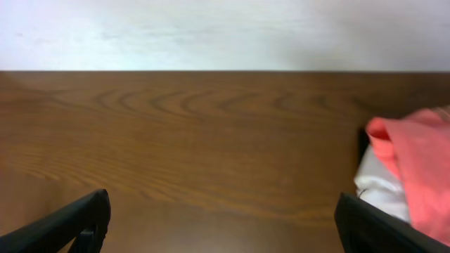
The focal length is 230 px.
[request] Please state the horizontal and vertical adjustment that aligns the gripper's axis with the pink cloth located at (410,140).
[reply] Right 25.5 cm, then down 7.6 cm
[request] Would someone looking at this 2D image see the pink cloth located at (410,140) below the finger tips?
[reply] No
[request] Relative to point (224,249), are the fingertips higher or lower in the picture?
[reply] Higher
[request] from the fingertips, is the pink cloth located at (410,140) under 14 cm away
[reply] No
